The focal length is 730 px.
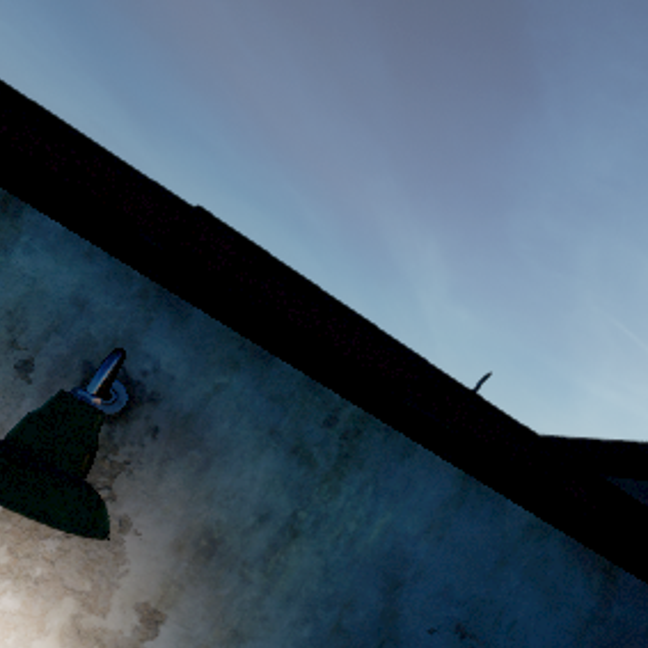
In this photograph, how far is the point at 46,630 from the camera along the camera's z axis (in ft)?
7.82

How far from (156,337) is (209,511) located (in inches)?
23.6

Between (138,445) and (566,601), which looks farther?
(566,601)

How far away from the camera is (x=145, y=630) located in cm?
243

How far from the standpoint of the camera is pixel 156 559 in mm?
2464

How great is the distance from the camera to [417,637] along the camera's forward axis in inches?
101

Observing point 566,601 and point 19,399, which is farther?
point 566,601

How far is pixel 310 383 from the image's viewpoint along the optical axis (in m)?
2.62

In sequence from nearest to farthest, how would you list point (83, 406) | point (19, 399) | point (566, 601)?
1. point (83, 406)
2. point (19, 399)
3. point (566, 601)

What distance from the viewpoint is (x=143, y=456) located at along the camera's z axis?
250 centimetres

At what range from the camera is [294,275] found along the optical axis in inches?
101

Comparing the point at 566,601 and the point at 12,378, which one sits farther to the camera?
the point at 566,601

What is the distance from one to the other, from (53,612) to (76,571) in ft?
0.47

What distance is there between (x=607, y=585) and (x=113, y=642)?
1.86 metres

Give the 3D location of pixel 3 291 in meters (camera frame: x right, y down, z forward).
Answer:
(-0.95, -0.06, 2.50)

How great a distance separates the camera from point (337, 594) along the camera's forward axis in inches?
100

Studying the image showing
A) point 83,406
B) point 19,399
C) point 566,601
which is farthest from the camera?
point 566,601

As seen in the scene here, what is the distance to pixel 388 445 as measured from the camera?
2.64 meters

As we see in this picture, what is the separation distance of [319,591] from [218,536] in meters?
0.40

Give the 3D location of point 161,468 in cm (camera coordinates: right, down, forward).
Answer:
(-52, 50, 251)

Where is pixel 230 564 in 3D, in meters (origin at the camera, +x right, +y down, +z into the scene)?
(-0.31, 0.84, 2.50)

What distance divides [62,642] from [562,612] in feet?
5.88

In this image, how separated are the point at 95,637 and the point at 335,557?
2.65ft
